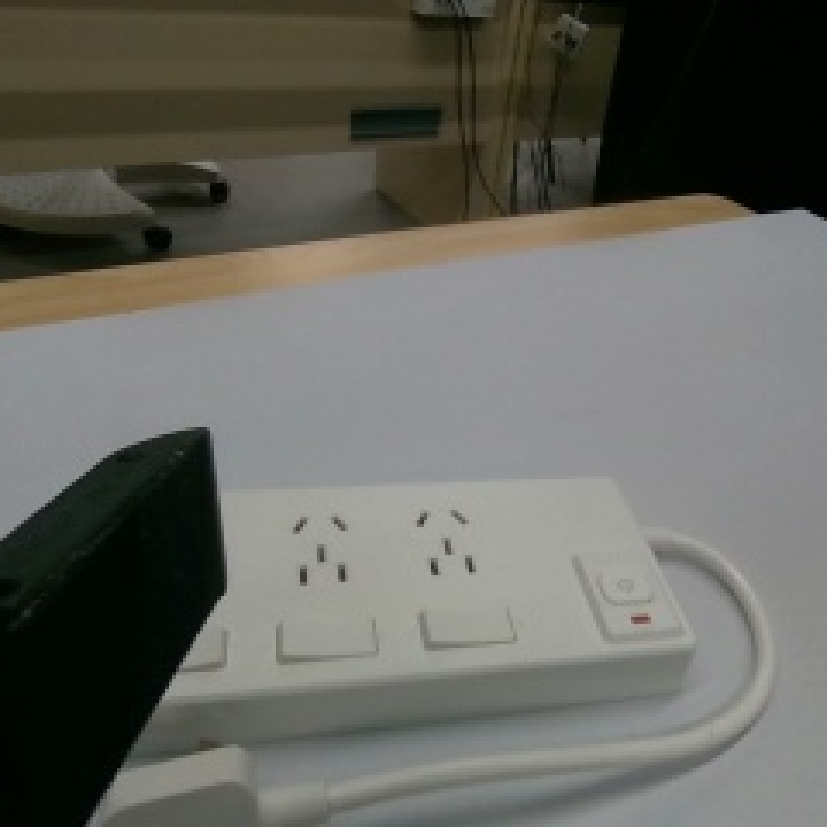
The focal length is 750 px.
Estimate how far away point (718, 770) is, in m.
0.237
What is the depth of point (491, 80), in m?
1.641
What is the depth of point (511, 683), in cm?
23.4
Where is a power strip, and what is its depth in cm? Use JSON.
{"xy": [429, 601], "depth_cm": 24.6}
